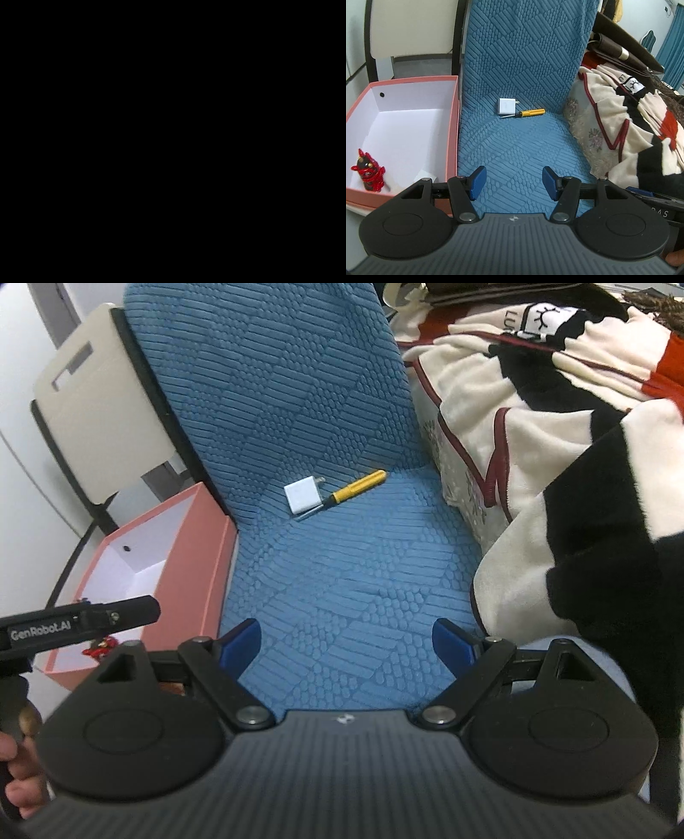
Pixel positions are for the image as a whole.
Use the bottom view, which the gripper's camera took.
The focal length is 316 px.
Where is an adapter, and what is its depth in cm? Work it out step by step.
Pixel: (302, 496)
Endpoints: (288, 502), (318, 490)
Size in pixels = √((318 − 288)² + (502 − 490)²) = 32 px
True size ≈ 5.3 cm
Distance from the camera = focal length × true size ÷ size in pixels = 316 × 5.3 ÷ 32 = 52.3 cm
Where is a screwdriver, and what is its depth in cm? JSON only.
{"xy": [357, 487], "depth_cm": 48.8}
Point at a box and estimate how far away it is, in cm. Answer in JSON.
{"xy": [188, 574], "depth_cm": 39.1}
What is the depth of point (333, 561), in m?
0.47
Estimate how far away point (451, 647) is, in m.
0.11
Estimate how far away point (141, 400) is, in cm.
40.5
